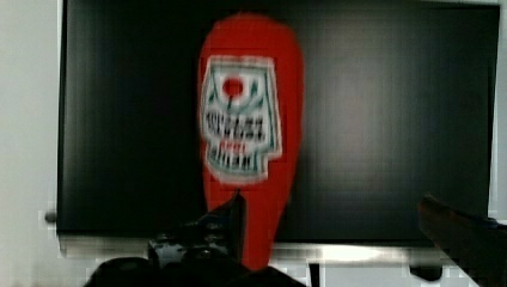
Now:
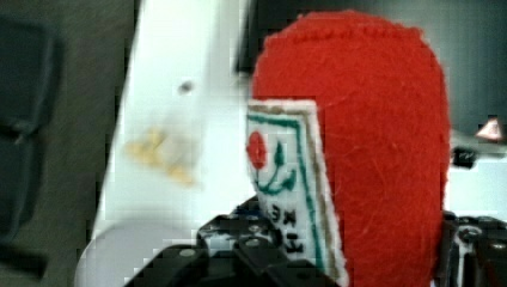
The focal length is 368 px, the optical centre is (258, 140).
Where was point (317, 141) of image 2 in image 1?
moved
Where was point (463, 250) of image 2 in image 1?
moved
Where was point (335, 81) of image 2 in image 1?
moved
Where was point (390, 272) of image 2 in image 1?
moved
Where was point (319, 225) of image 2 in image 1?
moved
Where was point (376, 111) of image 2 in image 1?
moved
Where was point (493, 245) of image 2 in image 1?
on the gripper
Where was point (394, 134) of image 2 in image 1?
moved
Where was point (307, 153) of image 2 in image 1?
moved
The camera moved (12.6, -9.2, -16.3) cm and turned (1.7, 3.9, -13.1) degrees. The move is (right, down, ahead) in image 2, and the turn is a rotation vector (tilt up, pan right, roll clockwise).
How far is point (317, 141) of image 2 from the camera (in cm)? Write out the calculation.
Same point in image 1: it moved, so can't triangulate
Depth ≈ 11.8 cm
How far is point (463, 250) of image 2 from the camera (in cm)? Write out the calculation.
Same point in image 1: it moved, so can't triangulate
Depth ≈ 12.7 cm
